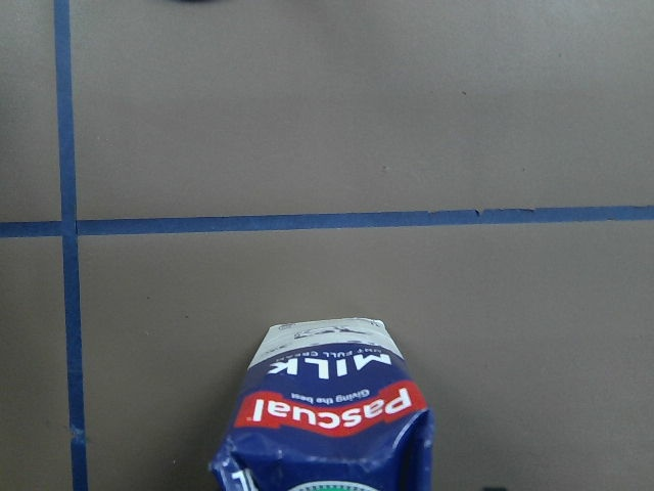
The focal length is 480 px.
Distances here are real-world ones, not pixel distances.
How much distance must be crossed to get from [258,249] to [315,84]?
4.46 inches

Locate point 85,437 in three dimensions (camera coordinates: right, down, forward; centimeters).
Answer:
(-15.8, 12.3, 31.0)

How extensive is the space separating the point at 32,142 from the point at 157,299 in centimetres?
12.9

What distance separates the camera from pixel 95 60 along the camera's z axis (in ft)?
1.004

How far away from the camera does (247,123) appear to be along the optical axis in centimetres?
30.8

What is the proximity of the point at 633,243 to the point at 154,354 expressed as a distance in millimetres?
323

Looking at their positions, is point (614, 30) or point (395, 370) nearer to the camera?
point (395, 370)

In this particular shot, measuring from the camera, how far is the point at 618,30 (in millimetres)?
312

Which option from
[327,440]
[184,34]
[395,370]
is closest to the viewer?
[327,440]

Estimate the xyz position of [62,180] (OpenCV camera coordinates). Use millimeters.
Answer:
(-171, -44, 307)

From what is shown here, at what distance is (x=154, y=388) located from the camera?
0.310 meters

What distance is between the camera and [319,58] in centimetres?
30.9

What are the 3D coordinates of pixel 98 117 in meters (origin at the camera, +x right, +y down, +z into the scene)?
(-0.148, -0.085, 0.307)

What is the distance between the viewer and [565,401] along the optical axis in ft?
1.033

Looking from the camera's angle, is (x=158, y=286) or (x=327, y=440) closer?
(x=327, y=440)

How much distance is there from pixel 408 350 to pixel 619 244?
0.157 metres

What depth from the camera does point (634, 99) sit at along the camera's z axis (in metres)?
0.313

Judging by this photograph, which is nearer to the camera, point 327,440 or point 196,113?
point 327,440

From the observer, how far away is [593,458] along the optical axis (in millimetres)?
316

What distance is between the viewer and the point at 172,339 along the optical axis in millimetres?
310

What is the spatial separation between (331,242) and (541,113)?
162 mm

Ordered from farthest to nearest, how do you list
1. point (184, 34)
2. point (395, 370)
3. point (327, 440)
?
point (184, 34) > point (395, 370) > point (327, 440)

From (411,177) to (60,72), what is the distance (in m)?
0.237
